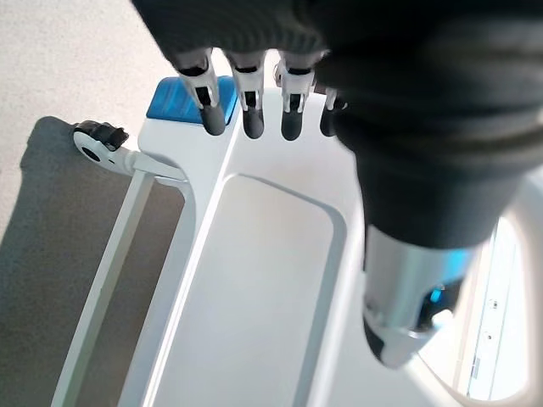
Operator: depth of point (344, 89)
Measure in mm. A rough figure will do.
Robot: ~55 millimeters
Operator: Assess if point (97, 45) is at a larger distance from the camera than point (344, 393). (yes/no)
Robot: yes
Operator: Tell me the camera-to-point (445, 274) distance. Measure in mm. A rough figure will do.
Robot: ~63 millimeters
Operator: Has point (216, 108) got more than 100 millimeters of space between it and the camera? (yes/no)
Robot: yes
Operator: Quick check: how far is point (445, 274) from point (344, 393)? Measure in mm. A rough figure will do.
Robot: ~91 millimeters
